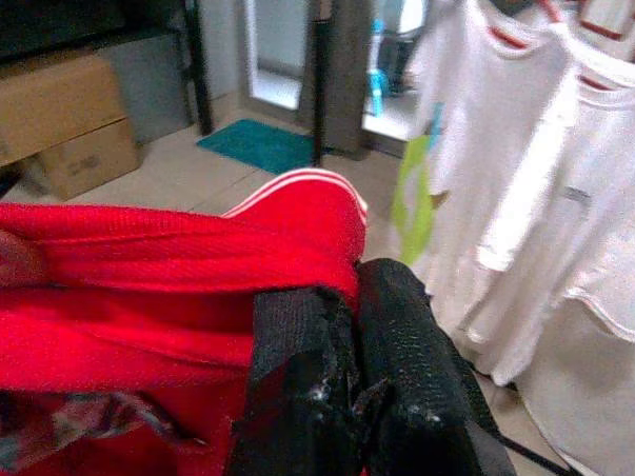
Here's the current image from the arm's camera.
<question>Guess how far the point at <329, 244> is from the lens. In centimeters, please. Spell it out.</question>
<answer>Nine centimetres.</answer>
<question>Along the viewing direction, how far away is the point at <554, 404> in centimeters? Spell it out.</question>
<answer>Eighty-three centimetres.</answer>
<question>Tell me the distance between the camera and the point at <419, 290>. In centimeters, please. Spell it out.</question>
<answer>Eight centimetres.</answer>
<question>If you measured straight from the point at <554, 404> to the point at <495, 293> with a ruler, what would you get in centimeters? Spell it out.</question>
<answer>Thirty-three centimetres.</answer>
<question>i need the depth for the point at <495, 293>
In centimeters, please. Spell it out.</question>
<answer>Sixty-nine centimetres.</answer>
<question>Which is nearest the camera out of the point at <408, 253> and the point at <436, 38>?</question>
<answer>The point at <436, 38>.</answer>
<question>Based on this photo, what's the distance between the point at <408, 253> and the point at <455, 300> in centimeters? Spell it out.</question>
<answer>Thirteen centimetres.</answer>
